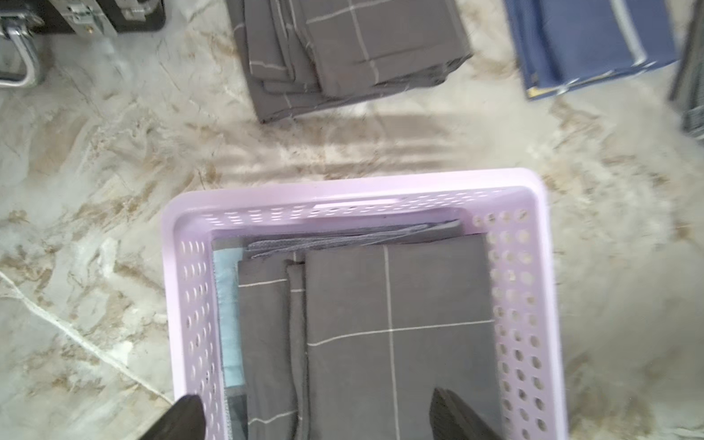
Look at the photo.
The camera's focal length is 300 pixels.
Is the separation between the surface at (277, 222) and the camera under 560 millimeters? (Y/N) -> Y
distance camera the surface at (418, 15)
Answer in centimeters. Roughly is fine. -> 28 centimeters
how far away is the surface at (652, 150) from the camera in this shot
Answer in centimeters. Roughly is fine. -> 36 centimeters
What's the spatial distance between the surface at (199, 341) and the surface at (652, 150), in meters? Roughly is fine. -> 0.48 meters
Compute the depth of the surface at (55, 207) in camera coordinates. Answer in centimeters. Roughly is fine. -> 21 centimeters
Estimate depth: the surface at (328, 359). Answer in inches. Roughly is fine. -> 8 inches
